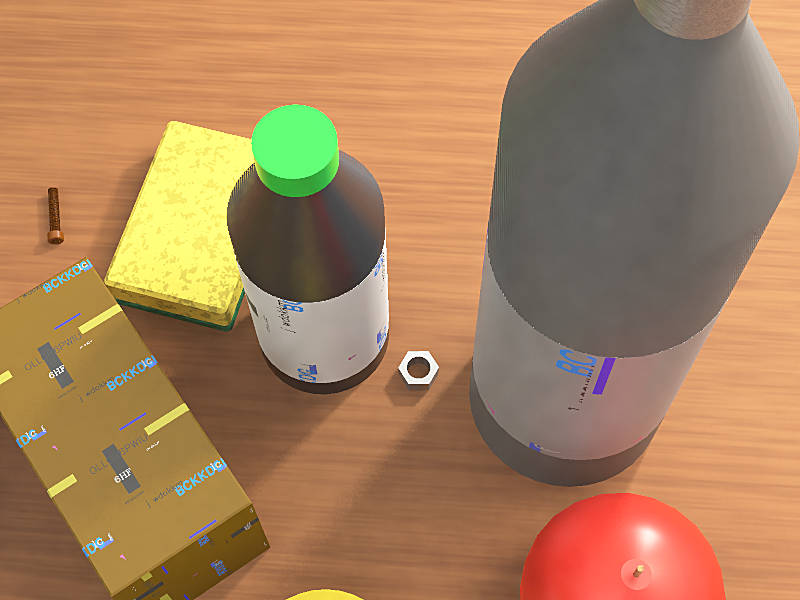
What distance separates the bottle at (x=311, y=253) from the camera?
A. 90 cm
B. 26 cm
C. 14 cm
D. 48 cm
D
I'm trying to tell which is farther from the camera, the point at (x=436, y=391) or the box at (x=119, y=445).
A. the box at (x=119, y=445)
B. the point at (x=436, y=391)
B
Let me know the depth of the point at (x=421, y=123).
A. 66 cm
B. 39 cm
A
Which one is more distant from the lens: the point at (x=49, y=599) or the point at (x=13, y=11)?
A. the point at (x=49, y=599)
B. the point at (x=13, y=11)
B
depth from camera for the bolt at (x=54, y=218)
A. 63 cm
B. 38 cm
A
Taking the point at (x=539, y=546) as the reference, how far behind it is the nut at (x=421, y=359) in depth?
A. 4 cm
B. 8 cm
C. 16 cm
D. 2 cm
B
